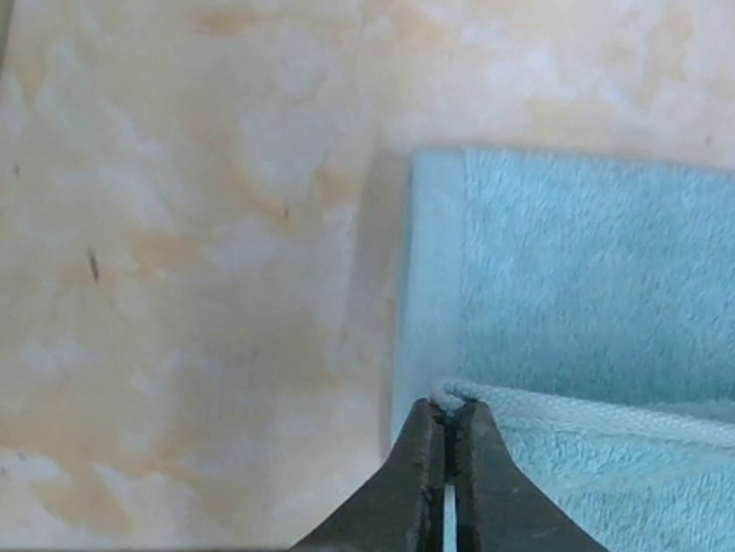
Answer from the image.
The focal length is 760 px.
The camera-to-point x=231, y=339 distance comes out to 0.224 meters.
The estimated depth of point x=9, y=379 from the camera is 0.220 meters.
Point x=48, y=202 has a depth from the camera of 0.226 meters.
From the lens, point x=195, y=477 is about 0.219 meters away.
